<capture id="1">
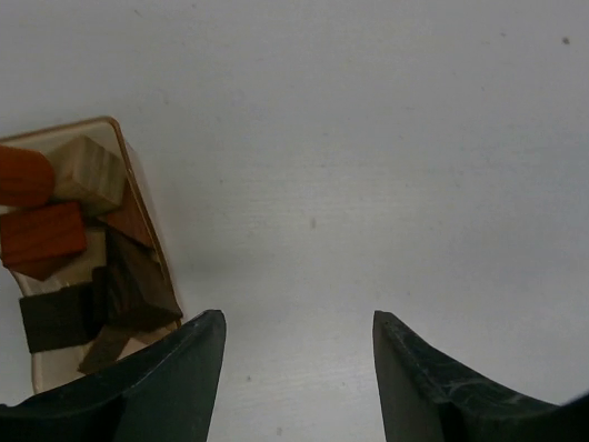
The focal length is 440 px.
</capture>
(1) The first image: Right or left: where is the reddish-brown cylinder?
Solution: Left
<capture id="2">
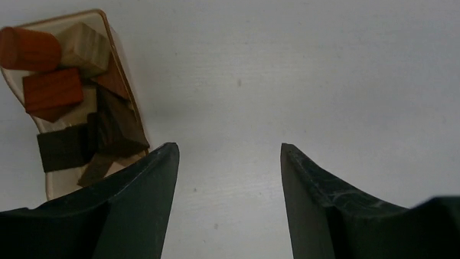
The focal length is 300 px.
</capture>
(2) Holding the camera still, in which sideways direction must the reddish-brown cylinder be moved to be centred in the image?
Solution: Right
